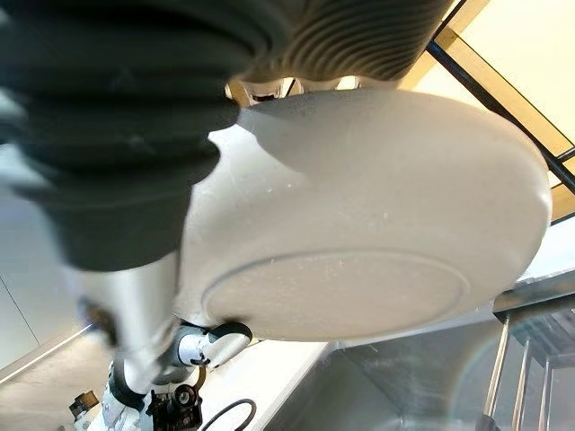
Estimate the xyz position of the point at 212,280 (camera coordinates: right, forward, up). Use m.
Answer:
(-0.030, 0.137, -0.025)

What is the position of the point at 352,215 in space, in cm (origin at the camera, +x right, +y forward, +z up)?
(2.7, 9.9, 0.5)

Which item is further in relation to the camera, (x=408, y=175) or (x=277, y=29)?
(x=408, y=175)

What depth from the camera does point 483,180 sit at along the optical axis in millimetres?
90

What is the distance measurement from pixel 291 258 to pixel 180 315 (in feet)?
0.288

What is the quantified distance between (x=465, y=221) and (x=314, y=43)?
0.278 feet

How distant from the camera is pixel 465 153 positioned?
0.085 m

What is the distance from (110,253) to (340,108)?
7.2cm

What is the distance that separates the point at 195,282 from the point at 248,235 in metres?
0.046

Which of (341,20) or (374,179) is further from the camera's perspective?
(374,179)

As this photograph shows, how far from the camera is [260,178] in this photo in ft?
0.299

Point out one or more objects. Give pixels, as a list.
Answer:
- underside (378, 206)

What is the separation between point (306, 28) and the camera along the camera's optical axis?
6.3cm

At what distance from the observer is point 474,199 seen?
9.7 centimetres

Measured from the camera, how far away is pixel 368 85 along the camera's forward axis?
3.31 inches

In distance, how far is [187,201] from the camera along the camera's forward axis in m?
0.070

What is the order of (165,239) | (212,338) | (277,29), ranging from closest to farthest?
(277,29), (165,239), (212,338)

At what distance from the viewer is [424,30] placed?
0.071 meters
